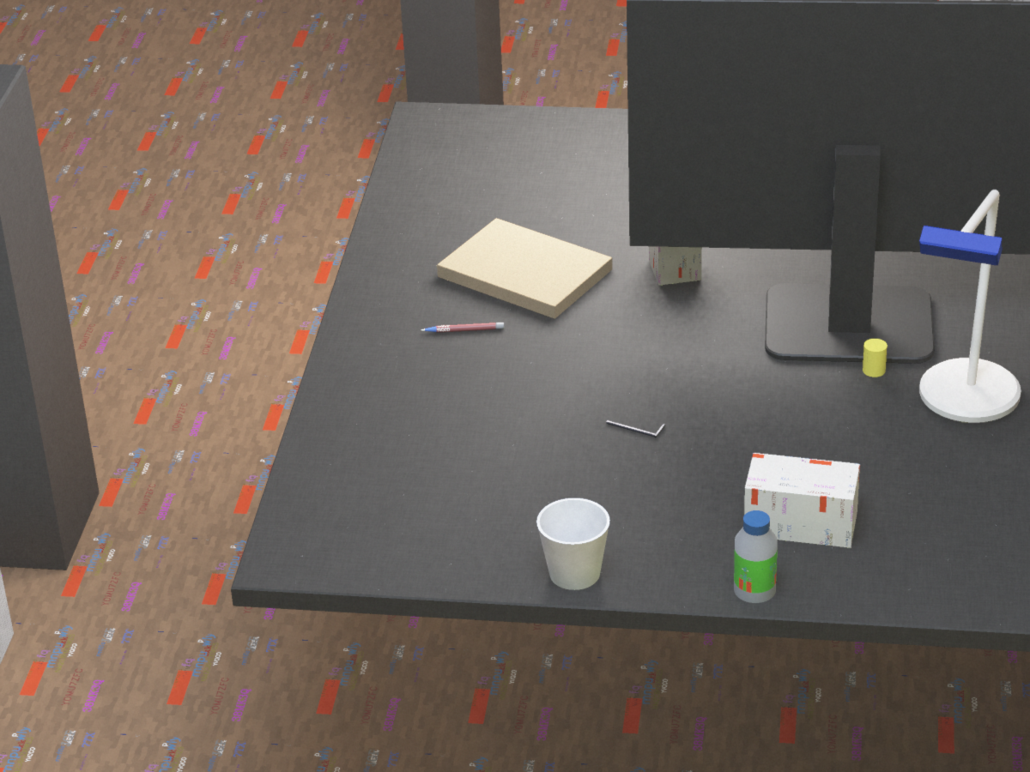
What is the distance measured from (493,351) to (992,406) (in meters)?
0.65

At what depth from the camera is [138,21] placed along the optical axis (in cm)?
562.4

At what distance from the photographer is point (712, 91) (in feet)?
10.19

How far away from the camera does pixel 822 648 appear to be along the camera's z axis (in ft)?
12.59

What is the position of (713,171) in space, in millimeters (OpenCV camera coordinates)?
(254, -275, 3173)

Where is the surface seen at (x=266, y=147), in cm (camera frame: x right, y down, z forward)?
(-51.4, -49.3, 514.1)

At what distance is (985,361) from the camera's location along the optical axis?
3189 mm

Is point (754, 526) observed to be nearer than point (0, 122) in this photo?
Yes

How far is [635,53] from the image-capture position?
3.08 metres

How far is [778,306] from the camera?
3322 mm

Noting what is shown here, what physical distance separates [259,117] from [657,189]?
2.20m

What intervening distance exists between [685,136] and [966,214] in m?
0.37

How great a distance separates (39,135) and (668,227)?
234.6 centimetres

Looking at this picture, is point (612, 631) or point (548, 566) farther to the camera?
point (612, 631)

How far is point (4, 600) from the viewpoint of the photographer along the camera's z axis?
388.0cm

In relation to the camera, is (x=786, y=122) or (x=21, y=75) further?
(x=21, y=75)

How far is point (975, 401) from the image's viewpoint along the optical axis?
10.239ft
